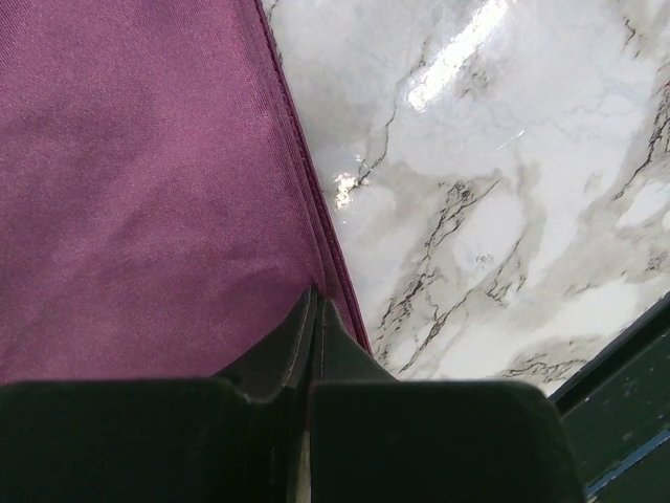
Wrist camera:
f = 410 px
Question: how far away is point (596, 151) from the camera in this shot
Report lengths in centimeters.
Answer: 15.3 cm or so.

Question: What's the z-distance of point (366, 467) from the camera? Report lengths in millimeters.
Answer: That's 29 mm.

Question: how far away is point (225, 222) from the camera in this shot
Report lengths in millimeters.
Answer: Somewhere near 140 mm.

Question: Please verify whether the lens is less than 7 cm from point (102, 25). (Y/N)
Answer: N

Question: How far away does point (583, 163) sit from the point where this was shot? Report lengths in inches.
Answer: It's roughly 6.1 in from the lens.

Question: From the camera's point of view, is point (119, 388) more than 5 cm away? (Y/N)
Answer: N

